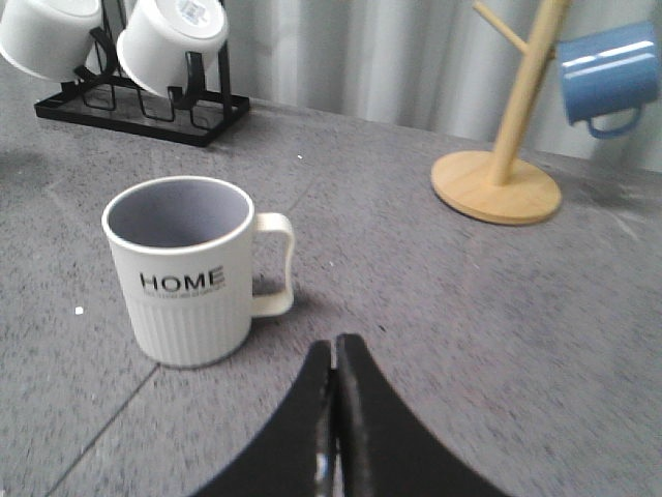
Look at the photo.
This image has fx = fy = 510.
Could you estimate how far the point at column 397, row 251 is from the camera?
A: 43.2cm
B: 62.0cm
A: 43.2cm
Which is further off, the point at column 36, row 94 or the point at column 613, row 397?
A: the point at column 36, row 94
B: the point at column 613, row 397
A: the point at column 36, row 94
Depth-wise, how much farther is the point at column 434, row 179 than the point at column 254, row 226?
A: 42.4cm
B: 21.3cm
B: 21.3cm
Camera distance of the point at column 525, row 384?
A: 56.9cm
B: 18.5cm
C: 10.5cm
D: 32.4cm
D: 32.4cm
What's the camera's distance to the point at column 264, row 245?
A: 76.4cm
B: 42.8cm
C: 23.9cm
B: 42.8cm
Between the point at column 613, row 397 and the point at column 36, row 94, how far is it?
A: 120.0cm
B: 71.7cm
B: 71.7cm
